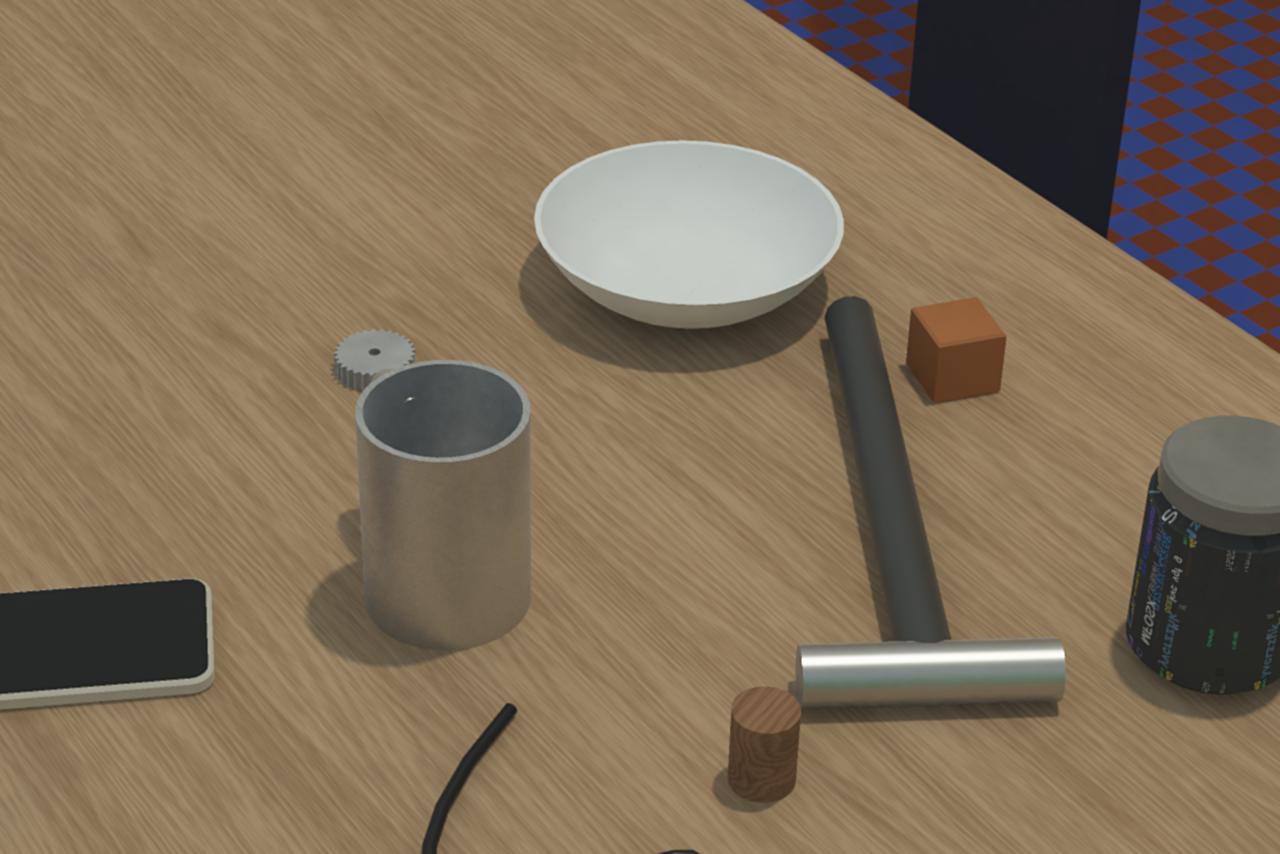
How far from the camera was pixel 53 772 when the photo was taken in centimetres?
110.3

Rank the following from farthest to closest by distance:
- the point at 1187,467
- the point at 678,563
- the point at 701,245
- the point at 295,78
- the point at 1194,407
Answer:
the point at 295,78, the point at 701,245, the point at 1194,407, the point at 678,563, the point at 1187,467

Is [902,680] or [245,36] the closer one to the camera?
[902,680]

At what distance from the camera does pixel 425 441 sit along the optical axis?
1.188 metres

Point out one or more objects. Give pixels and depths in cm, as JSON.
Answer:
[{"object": "jar", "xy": [1211, 558], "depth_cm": 110.9}, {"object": "hammer", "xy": [906, 570], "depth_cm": 117.9}]

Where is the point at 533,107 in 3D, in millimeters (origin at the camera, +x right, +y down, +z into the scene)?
(-61, -182, 1550)

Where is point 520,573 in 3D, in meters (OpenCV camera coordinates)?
(-0.051, 0.063, 1.169)

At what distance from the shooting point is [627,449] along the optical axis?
1288 mm

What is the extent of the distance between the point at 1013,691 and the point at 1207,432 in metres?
0.135

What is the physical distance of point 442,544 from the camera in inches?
44.66

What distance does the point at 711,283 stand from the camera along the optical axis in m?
1.398

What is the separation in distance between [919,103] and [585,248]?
146.8 centimetres

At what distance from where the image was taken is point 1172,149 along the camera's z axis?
127.87 inches

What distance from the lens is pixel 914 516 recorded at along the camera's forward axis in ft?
3.977

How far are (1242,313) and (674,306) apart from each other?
176.7 cm

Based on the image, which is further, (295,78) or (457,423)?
(295,78)

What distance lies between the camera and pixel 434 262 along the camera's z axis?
1.416 meters

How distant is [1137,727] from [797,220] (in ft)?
1.257
